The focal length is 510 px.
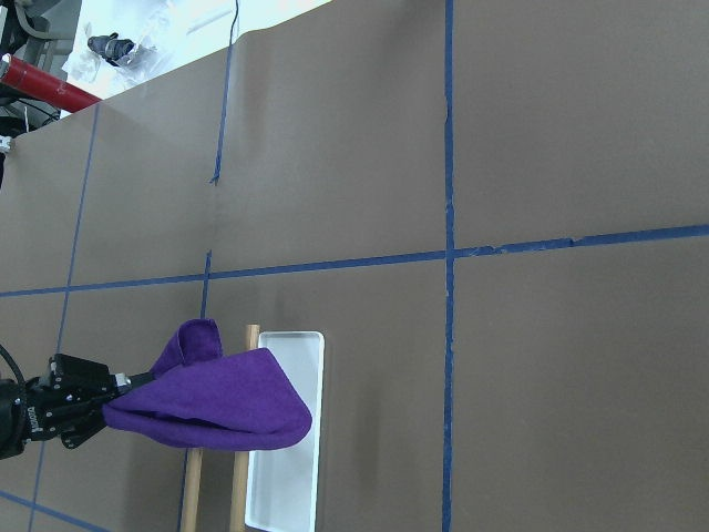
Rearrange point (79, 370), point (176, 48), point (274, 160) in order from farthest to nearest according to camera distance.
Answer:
point (176, 48), point (274, 160), point (79, 370)

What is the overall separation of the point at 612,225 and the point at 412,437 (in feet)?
0.983

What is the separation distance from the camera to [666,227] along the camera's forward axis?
46.5 cm

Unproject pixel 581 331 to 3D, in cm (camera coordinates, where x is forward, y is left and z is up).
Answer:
(48.8, -21.4, -6.4)

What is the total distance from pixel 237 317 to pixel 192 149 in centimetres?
32.9

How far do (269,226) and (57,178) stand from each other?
68.2cm

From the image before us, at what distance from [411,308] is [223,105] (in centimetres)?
50.6

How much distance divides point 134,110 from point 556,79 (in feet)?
2.650

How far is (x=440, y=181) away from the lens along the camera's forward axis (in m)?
0.604

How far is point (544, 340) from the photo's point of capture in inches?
19.84

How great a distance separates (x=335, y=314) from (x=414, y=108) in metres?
0.279

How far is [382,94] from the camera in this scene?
67.7cm

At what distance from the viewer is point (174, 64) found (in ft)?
3.741

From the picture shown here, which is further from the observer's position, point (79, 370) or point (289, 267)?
point (289, 267)

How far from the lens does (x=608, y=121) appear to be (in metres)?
0.512

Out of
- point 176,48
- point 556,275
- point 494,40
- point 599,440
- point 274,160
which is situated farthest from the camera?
point 176,48

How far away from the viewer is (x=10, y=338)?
3.653 feet

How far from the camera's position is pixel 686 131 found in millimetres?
472

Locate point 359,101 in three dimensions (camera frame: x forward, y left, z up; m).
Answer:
(0.697, -0.005, 0.222)

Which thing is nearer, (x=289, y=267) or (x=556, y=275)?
(x=556, y=275)

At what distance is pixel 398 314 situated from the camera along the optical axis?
23.62 inches

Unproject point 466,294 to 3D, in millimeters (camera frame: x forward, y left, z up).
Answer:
(558, -121, -33)
